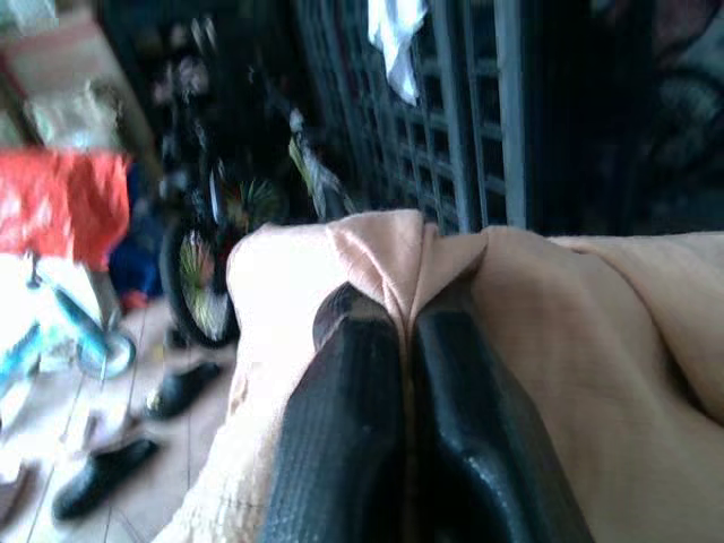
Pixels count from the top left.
### What is the true 3D distance from pixel (537, 137) to pixel (626, 163) in cm? Number only.
26.8

### What is the true 3D distance from pixel (396, 315) to pixel (78, 437) in cm? Number only.
144.2

### What is the true 3D distance from pixel (307, 390) to pixel (657, 308) in cm? Number only.
8.9

### Report the depth value at pixel (396, 315). In cm, please. Number only.
7.6

### Work out how much farther pixel (537, 137) lies from the camera than pixel (307, 390) does. In cm, please. Number only.
85.1

